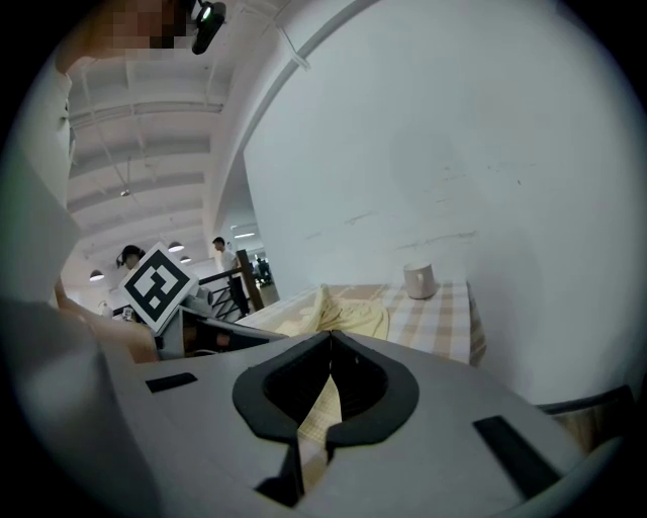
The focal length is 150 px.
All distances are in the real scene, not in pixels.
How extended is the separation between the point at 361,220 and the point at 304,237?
1.277 ft

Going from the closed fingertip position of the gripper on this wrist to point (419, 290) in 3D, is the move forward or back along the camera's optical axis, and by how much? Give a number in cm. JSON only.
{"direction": "forward", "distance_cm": 27.5}

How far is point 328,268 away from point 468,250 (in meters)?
0.618

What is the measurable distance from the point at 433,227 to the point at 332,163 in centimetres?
49.5

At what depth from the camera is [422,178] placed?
1.346 feet

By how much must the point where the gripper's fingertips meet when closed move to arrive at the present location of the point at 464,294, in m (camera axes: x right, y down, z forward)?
(0.360, 0.045, 0.211)

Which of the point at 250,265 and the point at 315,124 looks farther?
the point at 250,265

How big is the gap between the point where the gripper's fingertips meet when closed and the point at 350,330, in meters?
0.290

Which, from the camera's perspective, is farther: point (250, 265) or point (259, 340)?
point (250, 265)

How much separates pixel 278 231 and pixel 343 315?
0.838 meters

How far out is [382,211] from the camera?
532 mm

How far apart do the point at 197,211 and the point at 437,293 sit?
20.251 feet

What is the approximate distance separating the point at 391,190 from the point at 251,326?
729 millimetres

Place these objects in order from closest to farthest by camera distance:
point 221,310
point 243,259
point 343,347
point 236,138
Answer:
point 343,347, point 236,138, point 243,259, point 221,310

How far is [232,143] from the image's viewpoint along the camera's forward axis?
1.315 metres

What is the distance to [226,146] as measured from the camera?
146.5cm

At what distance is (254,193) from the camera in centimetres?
124.2

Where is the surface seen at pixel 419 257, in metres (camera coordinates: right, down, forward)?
(0.307, 0.001, 0.481)

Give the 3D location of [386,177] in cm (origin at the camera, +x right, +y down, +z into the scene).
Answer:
(20.2, -28.2, 48.7)

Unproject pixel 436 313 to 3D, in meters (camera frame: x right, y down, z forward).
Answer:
(0.249, 0.130, 0.304)

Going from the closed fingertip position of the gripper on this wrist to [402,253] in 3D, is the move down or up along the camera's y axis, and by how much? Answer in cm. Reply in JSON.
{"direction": "up", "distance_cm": 6.7}

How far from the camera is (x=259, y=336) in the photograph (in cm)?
14.2

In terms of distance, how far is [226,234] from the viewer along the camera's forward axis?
3.870 m

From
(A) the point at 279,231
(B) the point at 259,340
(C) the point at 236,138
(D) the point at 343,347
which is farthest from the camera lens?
(C) the point at 236,138

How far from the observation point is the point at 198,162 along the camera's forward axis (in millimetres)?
2519

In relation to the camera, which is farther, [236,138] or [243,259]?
[243,259]

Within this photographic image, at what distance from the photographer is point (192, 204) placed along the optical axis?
12.524 feet
